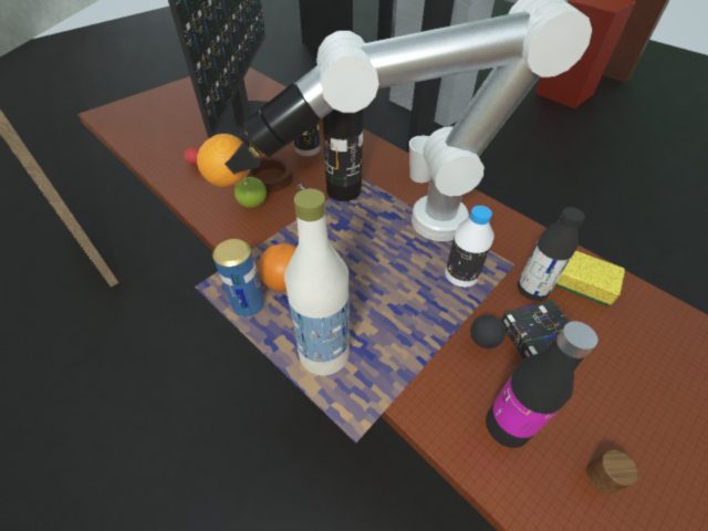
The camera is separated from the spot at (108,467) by 132.5 cm.
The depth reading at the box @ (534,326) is 62.2 cm.
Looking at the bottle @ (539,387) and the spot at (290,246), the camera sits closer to the bottle @ (539,387).
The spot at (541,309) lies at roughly 64.4 cm from the camera.
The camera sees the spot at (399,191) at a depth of 88.3 cm.
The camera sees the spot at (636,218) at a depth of 214.5 cm.
